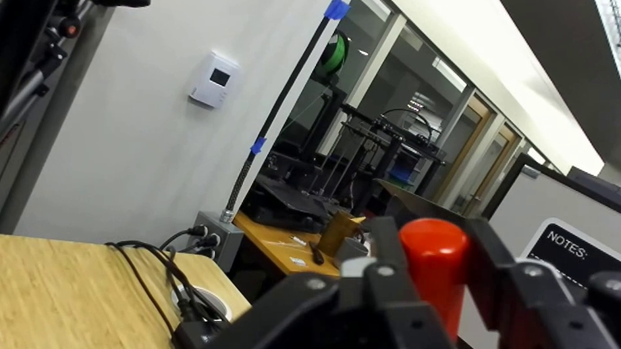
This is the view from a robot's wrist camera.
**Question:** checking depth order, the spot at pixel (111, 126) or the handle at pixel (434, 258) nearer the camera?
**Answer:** handle at pixel (434, 258)

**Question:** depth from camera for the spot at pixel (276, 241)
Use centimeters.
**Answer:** 139

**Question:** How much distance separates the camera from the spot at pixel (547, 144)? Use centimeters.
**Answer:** 507

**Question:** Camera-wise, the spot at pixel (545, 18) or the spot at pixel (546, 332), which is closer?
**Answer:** spot at pixel (546, 332)

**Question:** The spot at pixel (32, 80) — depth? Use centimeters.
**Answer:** 92

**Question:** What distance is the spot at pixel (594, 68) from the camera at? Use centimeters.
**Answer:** 373

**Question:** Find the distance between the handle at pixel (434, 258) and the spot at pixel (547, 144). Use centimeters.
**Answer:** 554

